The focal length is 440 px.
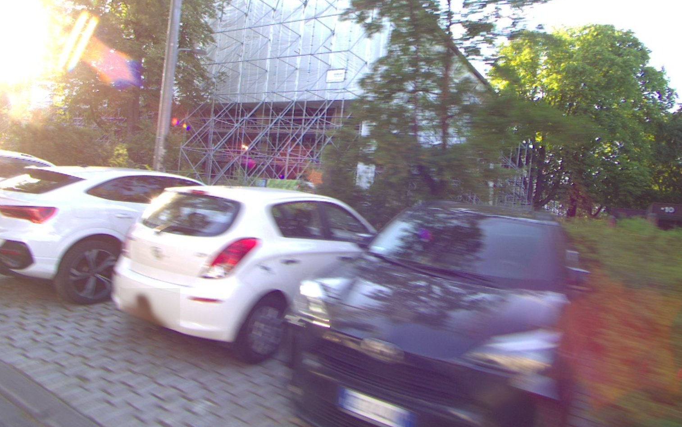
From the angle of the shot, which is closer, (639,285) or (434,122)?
(639,285)

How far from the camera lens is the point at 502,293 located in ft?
8.87

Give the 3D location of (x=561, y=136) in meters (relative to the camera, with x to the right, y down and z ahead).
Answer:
(2.99, -1.00, 5.97)

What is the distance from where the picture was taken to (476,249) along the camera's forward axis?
510 centimetres

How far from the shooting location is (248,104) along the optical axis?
30860mm

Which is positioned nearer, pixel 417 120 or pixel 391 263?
pixel 391 263

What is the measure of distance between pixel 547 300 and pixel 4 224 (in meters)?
5.17

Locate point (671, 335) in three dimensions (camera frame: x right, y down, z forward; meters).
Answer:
(2.48, 0.88, 3.29)

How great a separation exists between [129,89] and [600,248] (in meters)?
26.6

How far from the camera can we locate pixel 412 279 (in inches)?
113

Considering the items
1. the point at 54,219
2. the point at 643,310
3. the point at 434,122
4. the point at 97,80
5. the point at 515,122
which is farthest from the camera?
the point at 97,80

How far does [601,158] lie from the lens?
1506 inches

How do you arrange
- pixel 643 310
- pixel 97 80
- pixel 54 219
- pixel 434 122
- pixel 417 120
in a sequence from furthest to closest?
pixel 97 80 → pixel 434 122 → pixel 417 120 → pixel 54 219 → pixel 643 310

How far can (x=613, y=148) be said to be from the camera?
36162 mm

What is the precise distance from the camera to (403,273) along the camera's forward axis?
3.14 metres

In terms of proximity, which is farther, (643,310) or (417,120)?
(417,120)

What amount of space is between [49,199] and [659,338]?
6034 mm

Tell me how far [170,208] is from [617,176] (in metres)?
44.1

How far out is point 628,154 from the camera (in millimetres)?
38008

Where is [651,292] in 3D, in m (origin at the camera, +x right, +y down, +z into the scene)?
(3.14, 0.78, 4.45)

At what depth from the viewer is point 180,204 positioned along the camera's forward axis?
4.50m

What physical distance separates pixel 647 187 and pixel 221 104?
4275 centimetres

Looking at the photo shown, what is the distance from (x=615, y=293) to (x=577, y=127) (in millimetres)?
2531
